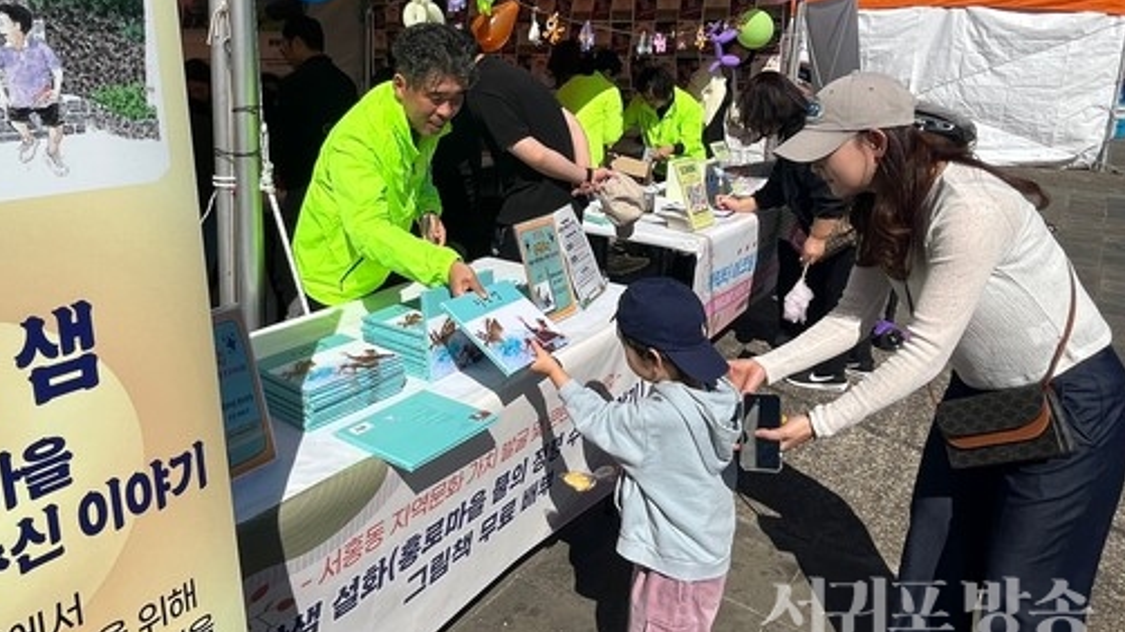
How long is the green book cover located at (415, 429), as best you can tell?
~0.29 metres
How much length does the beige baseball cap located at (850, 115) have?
~0.24 metres
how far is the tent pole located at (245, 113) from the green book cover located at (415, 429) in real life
~0.81 metres
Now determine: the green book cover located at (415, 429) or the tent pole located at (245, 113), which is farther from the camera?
the tent pole
